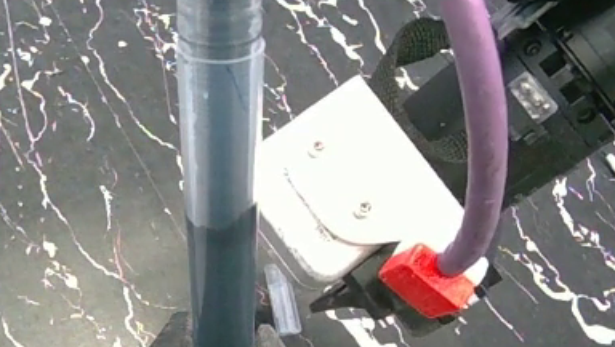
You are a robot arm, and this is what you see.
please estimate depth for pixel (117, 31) Approx. 17 inches
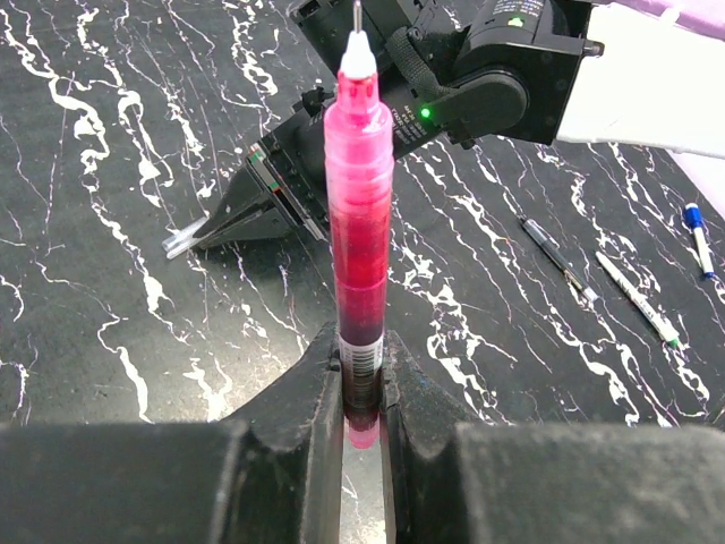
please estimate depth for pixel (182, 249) Approx. 15 inches
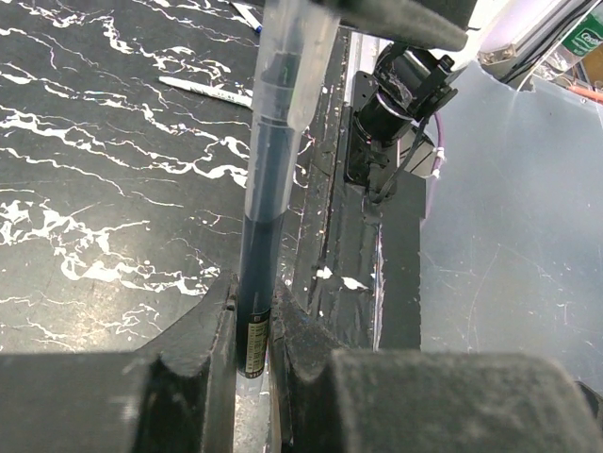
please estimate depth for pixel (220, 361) Approx. 3 inches
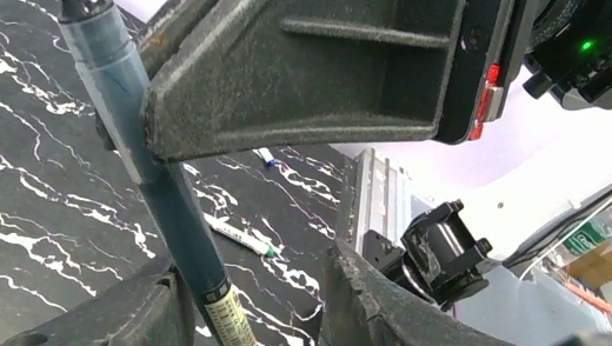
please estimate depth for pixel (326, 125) Approx. 5 inches
